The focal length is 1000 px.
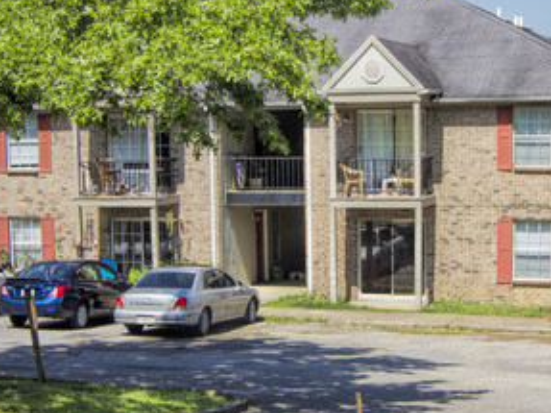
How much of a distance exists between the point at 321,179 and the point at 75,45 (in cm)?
1871

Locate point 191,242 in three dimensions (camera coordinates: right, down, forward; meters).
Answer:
(-2.52, 1.09, 30.26)

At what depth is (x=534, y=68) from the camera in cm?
2686

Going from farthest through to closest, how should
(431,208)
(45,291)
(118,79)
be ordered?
(431,208), (45,291), (118,79)

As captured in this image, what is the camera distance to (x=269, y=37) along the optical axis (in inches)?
399

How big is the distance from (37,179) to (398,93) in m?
12.5

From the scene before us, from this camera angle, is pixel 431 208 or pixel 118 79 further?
pixel 431 208

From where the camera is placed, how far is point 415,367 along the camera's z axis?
60.2 feet

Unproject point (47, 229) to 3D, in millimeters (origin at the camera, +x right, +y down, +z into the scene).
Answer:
(-7200, 718, 32091)

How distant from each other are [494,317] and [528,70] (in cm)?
682

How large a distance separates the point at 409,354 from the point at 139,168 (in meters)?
13.6

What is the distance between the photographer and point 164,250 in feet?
100

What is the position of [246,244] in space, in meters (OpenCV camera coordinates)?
(-0.89, 1.20, 31.55)

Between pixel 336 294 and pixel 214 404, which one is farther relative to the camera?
pixel 336 294

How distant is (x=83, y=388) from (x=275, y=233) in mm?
19467

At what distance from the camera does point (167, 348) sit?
20210 millimetres

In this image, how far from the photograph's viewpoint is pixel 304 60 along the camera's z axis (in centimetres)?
1058

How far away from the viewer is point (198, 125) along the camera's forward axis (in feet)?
36.8

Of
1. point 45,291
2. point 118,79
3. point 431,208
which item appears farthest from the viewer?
point 431,208

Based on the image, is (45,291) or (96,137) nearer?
(45,291)

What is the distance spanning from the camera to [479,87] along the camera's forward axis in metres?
26.9

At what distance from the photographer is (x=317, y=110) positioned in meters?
11.0

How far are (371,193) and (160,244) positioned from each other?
23.3 ft
